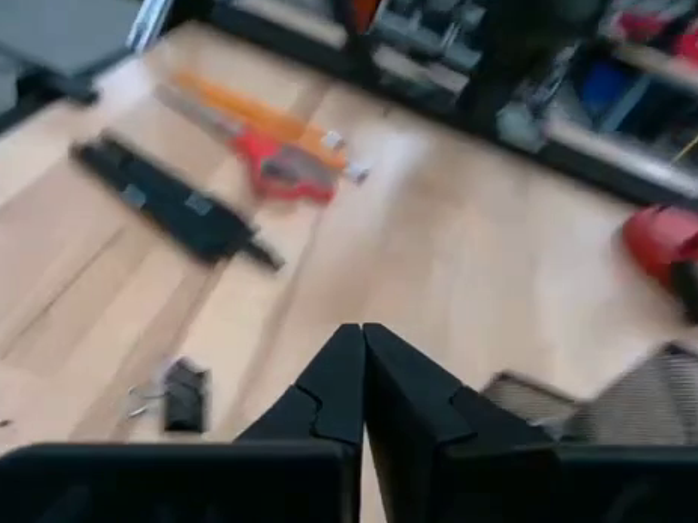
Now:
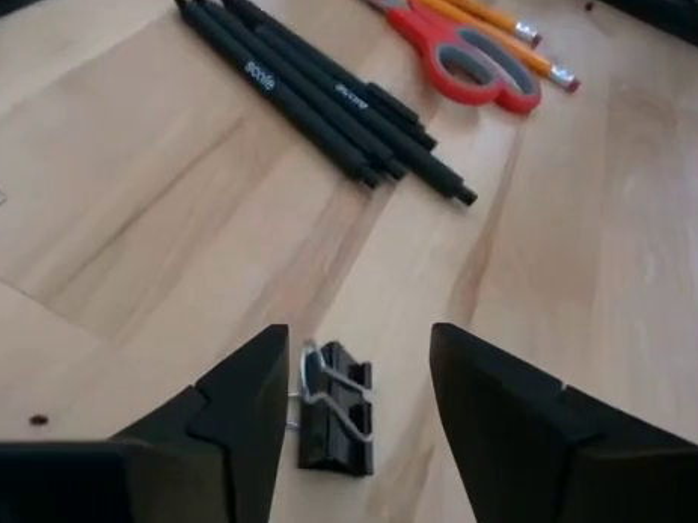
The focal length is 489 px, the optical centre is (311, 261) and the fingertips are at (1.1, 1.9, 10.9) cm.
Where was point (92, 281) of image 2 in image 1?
[29, 343]
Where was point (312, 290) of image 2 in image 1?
[172, 333]
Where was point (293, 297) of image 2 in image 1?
[158, 339]
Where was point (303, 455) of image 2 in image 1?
[166, 424]
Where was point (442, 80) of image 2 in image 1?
[263, 185]
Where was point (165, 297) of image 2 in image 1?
[76, 348]
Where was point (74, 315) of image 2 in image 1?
[19, 365]
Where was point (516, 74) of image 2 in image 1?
[317, 174]
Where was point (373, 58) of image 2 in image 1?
[218, 171]
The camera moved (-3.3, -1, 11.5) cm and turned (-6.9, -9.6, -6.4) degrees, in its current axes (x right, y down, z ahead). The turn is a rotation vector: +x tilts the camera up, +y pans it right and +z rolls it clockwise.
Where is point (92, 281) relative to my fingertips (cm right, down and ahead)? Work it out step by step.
In image 1: (29, 343)
Lens distortion: small, but the point shifts too little to triangulate reliably
Depth by eye ≈ 15.0 cm
Right of the camera = (x − centre x) × depth / focal length = (92 − 311) × 15.0 / 489 = -6.7 cm
Down from the camera = (y − centre y) × depth / focal length = (281 − 261) × 15.0 / 489 = 0.6 cm
Offset = (right, down, depth) − fingertips = (-6.7, 0.6, 15.0) − (1.1, 1.9, 10.9) = (-7.8, -1.3, 4.1) cm
If I closed now, would that point be between the fingertips? no
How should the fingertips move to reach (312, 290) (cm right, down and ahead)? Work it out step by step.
In image 1: (172, 333)
Lens distortion: small
With the camera's turn undone = (172, 333) rotated by (6.9, 9.6, 6.4) degrees = (254, 261)
Shift in x = 254 − 312 = -58 px
Pixels from centre = 254 − 311 = -57 px
Depth = (focal length × move right − pixels from centre × move ahead) / shift = (489 × (-3.3) − (-57) × 11.5) / (-58) = (-1613.7 − (-655.5)) / (-58) = -958.2 / (-58) = 16.5 cm
Right of the camera = (x − centre x) × depth / focal length = (312 − 311) × 16.5 / 489 = 0.0 cm
Down from the camera = (y − centre y) × depth / focal length = (290 − 261) × 16.5 / 489 = 1.0 cm
Offset = (right, down, depth) − fingertips = (0.0, 1.0, 16.5) − (1.1, 1.9, 10.9) = (-1.1, -0.9, 5.6) cm
If I closed now, would that point be between the fingertips? no
